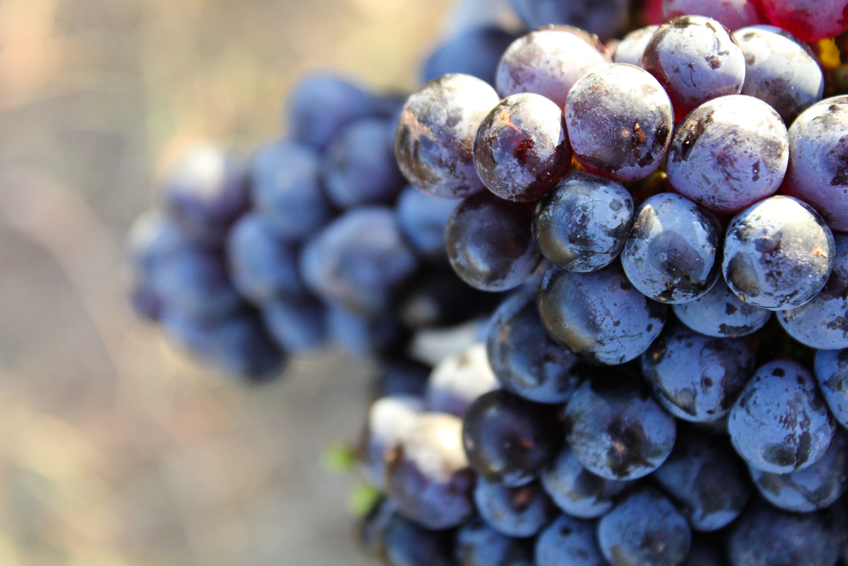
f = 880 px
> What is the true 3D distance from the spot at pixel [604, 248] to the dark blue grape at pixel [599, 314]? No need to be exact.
9 millimetres
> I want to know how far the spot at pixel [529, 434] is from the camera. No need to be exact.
119 millimetres
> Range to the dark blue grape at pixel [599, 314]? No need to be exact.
103 millimetres
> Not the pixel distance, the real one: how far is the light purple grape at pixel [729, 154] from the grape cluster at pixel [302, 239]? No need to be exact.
91 millimetres
